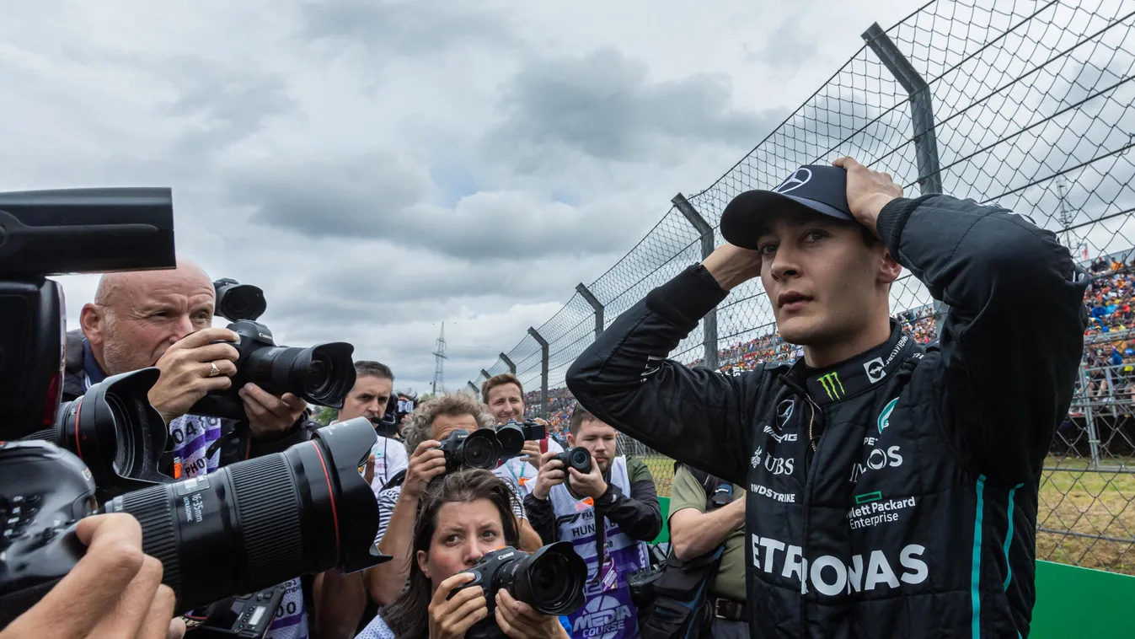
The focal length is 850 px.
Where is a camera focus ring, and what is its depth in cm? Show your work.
Position in the image: (268, 515)
Edges: (259, 458), (277, 580)
Size in the image = √((277 − 259)² + (580 − 458)²) = 123 px
True size ≈ 9.8 cm
Distance = focal length × true size ÷ size in the image = 850 × 9.8 ÷ 123 = 67.7 cm
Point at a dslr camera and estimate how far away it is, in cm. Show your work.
Position in the image: (274, 360)
Edges: (213, 314), (346, 395)
Size in the image = √((346 − 213)² + (395 − 314)²) = 156 px
True size ≈ 21.6 cm
Distance = focal length × true size ÷ size in the image = 850 × 21.6 ÷ 156 = 117.7 cm
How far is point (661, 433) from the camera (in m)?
1.024
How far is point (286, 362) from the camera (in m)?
1.142
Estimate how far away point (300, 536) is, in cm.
67.7
